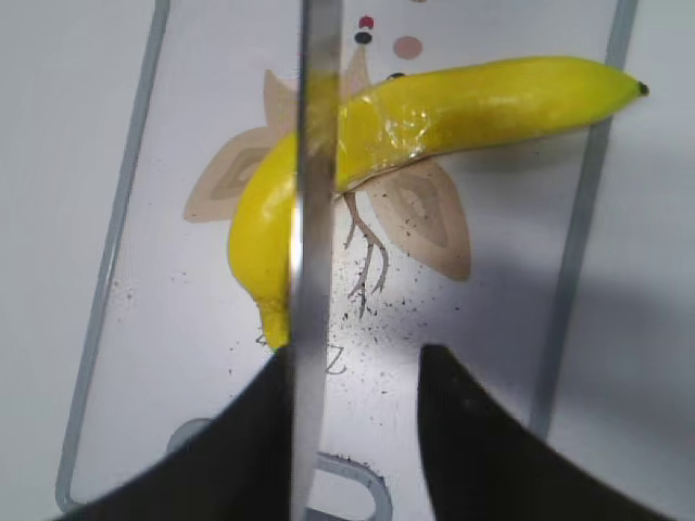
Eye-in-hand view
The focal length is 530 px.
Input: distance from camera to point [634, 308]? Answer in a sentence.
Output: From the lens, point [634, 308] is about 23.1 cm away.
Input: Can you measure point [402, 316] to point [15, 355]? Answer in a sentence.
Output: The Euclidean distance from point [402, 316] to point [15, 355] measures 21.2 cm.
Input: Given 10 cm, is point [160, 49] nearer the camera than that? Return a boolean.
Output: false
Input: Seen from the camera, which is farther off, point [393, 264] or point [15, 355]? Answer in a sentence.
Output: Between point [393, 264] and point [15, 355], the one lying at greater depth is point [15, 355].
Input: Quick one: depth of point [388, 21]? Answer in a sentence.
Output: The image puts point [388, 21] at a depth of 25.0 cm.
Input: How far are point [341, 310] and point [393, 264] from each other? Answer in a sentence.
Output: The 3D distance between point [341, 310] and point [393, 264] comes to 3.3 cm.
Input: How far are point [160, 49] and point [388, 21] from each other? Answer in a sentence.
Output: The actual distance between point [160, 49] and point [388, 21] is close to 11.7 cm.
Input: Give the depth of point [402, 316] relative to the camera. Answer in a sentence.
Output: Measured from the camera, point [402, 316] is 24.5 cm away.
